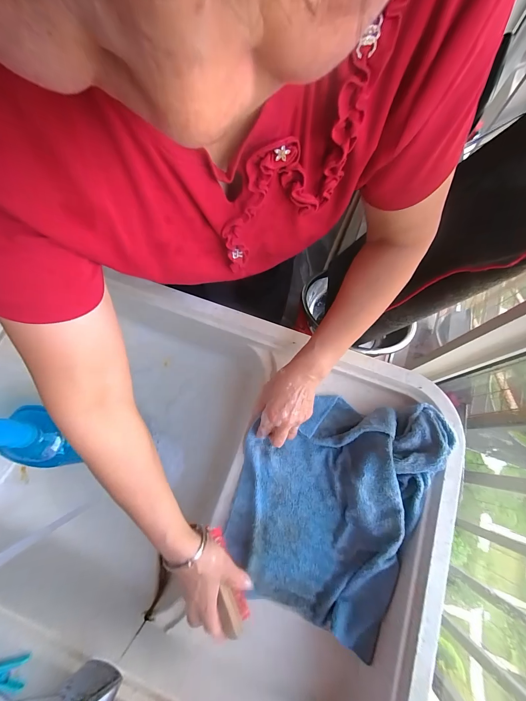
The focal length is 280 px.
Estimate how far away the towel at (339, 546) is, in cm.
43.4
